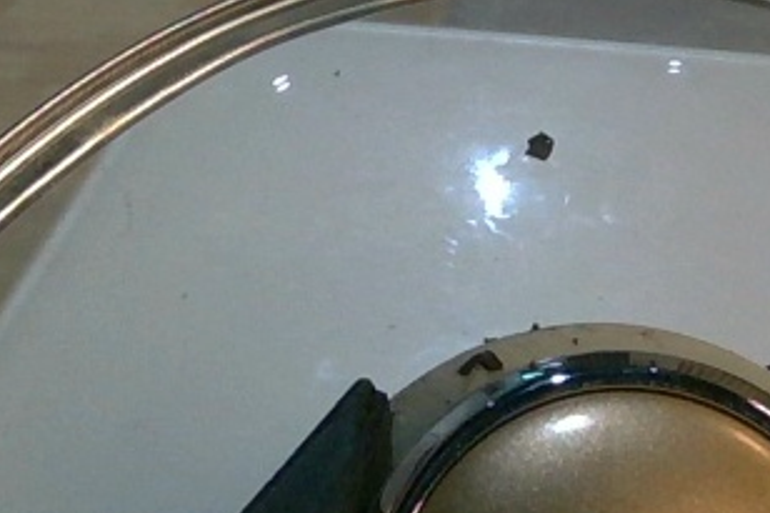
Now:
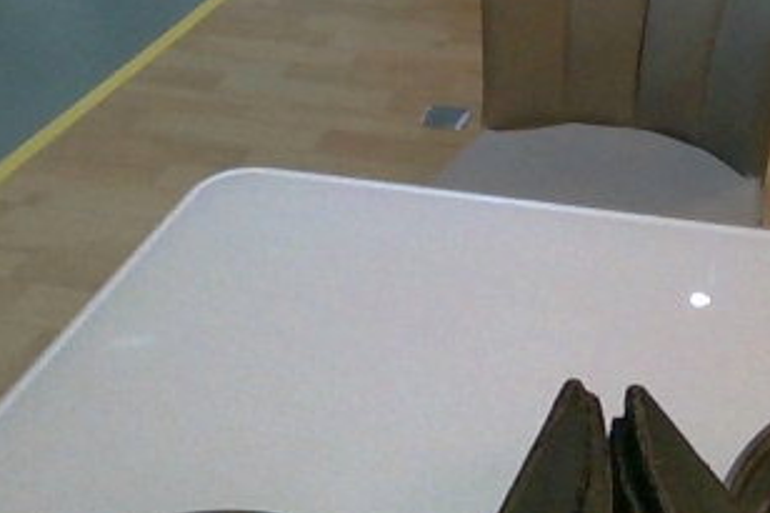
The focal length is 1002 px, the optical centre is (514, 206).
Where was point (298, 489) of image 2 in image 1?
hidden
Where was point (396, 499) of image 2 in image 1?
out of view
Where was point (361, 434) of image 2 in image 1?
hidden
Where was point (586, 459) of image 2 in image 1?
on the gripper
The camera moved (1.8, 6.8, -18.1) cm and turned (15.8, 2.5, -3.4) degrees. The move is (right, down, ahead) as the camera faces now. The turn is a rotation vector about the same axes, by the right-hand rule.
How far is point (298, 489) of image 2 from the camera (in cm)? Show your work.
In image 1: hidden, so can't triangulate
Depth by eye ~ 56.0 cm
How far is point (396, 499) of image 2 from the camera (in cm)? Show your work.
In image 1: out of view, so can't triangulate
Depth by eye ~ 55.5 cm
